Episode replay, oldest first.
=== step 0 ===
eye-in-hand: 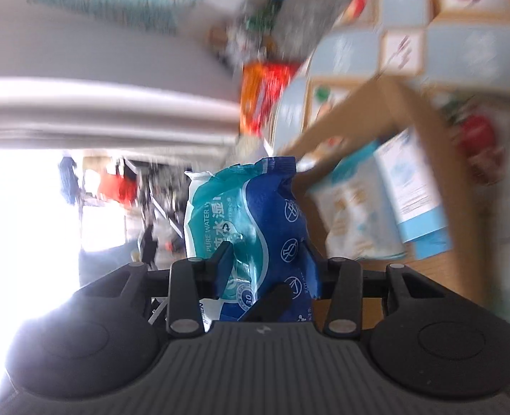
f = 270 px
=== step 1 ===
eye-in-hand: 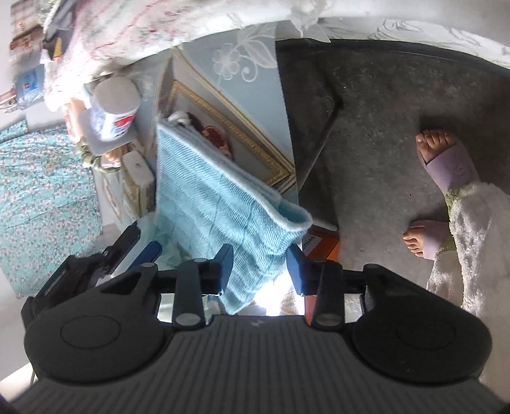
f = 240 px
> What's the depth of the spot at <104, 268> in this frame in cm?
16 cm
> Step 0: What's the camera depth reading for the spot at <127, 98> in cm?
130 cm
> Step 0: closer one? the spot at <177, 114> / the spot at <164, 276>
the spot at <164, 276>
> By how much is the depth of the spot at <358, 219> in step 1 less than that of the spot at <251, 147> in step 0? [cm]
71 cm
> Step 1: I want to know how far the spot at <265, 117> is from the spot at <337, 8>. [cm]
7 cm
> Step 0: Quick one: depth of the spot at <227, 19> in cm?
147 cm
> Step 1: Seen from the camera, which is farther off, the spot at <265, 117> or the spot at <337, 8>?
the spot at <265, 117>
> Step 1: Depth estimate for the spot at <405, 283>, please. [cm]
7 cm
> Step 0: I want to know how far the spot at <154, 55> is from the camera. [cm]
140 cm
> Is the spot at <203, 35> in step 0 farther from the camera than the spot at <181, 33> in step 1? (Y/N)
Y
